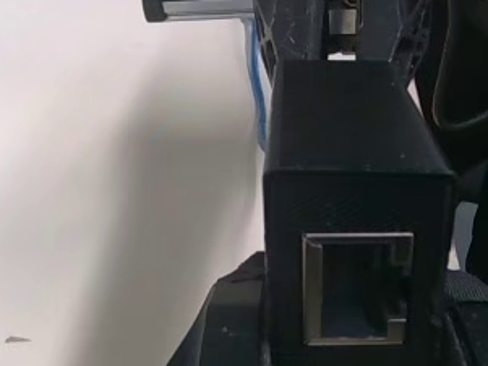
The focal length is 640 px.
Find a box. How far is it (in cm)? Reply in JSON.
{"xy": [352, 303], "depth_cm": 6.9}
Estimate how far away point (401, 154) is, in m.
0.067
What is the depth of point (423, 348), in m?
0.070
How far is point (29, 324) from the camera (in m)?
0.183
